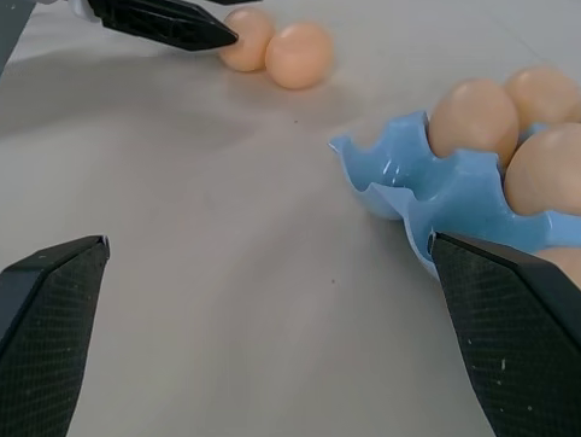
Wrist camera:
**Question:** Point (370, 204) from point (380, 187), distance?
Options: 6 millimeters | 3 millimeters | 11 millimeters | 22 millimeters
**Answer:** 22 millimeters

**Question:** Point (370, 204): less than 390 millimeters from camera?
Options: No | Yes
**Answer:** Yes

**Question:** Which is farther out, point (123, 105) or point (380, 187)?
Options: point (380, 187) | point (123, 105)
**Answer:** point (123, 105)

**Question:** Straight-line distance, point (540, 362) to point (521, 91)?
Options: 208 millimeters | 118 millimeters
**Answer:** 208 millimeters

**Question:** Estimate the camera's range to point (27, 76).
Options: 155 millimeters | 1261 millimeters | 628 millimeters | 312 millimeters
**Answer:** 312 millimeters

